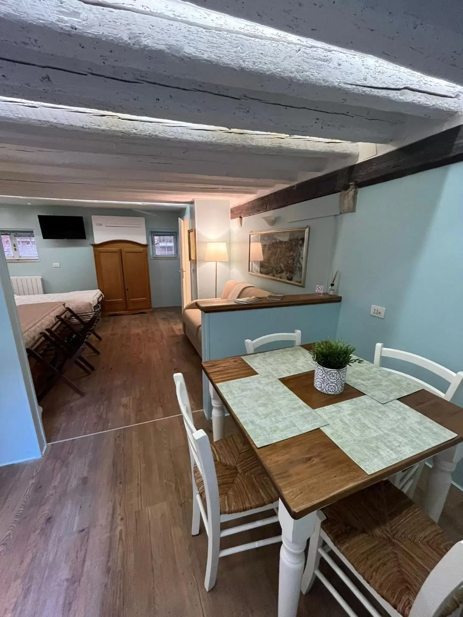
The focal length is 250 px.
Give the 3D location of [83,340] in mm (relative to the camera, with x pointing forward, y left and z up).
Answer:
(2920, 1725, -379)

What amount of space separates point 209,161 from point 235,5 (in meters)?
1.37

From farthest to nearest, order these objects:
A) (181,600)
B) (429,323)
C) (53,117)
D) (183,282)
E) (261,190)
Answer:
(183,282) → (261,190) → (429,323) → (53,117) → (181,600)

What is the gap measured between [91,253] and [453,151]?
6.19m

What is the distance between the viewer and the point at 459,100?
132 centimetres

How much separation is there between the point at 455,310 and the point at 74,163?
2.91 metres

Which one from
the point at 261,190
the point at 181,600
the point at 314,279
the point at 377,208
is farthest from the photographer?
the point at 261,190

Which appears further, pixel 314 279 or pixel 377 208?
pixel 314 279

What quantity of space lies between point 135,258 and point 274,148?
447cm

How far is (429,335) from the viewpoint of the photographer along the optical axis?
5.34 feet

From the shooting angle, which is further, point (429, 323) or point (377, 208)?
point (377, 208)

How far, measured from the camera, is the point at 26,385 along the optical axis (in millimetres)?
1734

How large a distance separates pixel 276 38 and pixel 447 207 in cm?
133

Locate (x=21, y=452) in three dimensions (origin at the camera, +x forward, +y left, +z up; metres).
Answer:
(1.79, 1.51, -1.03)

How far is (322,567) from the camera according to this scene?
4.00 ft

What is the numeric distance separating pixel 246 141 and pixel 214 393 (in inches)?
65.5

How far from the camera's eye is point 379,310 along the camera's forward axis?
1.96 meters

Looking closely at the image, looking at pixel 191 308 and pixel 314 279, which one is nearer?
pixel 314 279

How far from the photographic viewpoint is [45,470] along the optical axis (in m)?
1.74

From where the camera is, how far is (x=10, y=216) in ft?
16.8

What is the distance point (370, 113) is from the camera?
1481 millimetres

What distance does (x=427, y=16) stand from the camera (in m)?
0.79

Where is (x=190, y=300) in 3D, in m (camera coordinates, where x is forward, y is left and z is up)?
(5.36, 0.88, 0.17)
